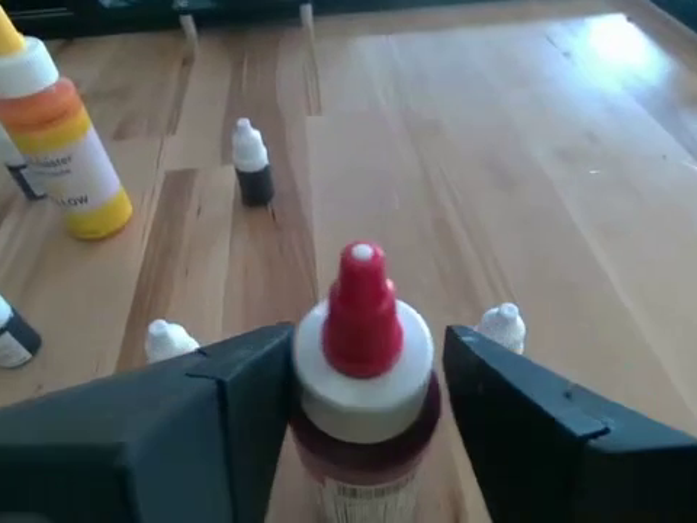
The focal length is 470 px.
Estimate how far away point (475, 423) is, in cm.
8.8
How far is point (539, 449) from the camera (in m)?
0.067
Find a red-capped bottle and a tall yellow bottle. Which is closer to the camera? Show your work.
Red-capped bottle: at (366, 419), depth ~ 8.9 cm
Tall yellow bottle: at (39, 111), depth ~ 20.1 cm
Compare the depths: 8.9 < 20.1
Closer: red-capped bottle
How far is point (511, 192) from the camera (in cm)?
26.3
